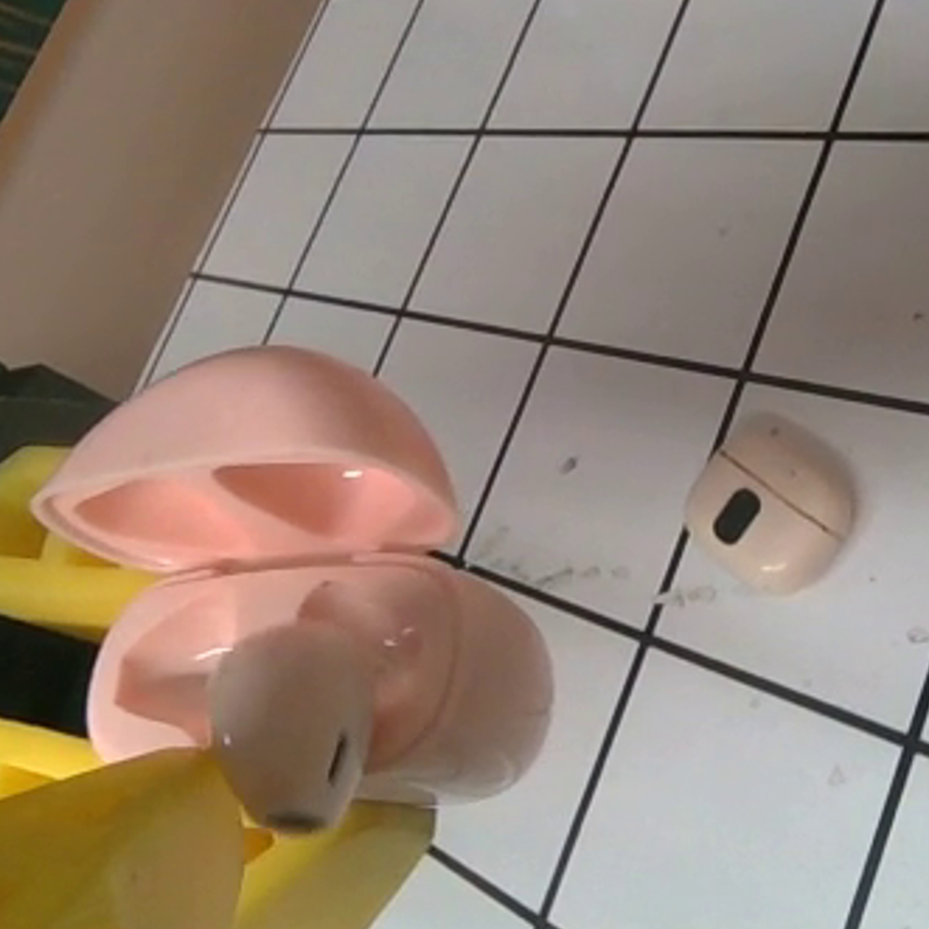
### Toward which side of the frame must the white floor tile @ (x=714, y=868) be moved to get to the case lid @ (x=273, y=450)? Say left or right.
left

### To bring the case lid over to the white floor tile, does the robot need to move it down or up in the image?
down

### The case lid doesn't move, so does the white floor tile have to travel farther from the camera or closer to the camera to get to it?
closer

